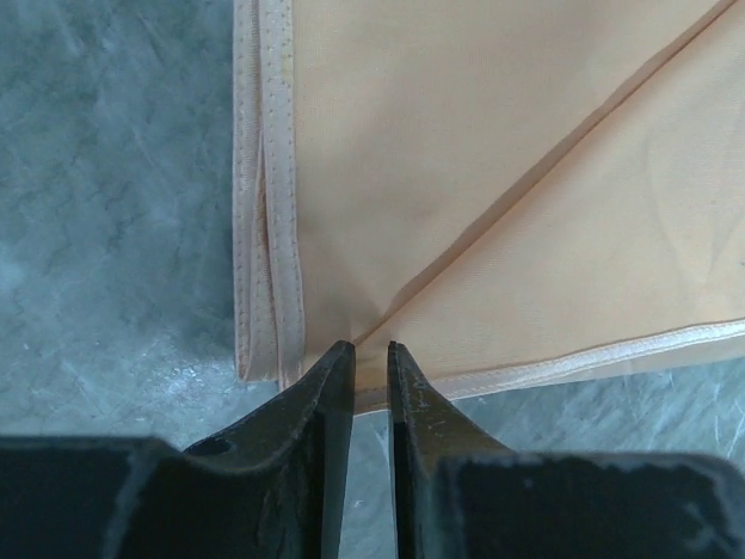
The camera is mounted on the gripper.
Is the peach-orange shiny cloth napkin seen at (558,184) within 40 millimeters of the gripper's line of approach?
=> No
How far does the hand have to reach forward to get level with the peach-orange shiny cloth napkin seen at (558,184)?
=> Approximately 1.9 inches
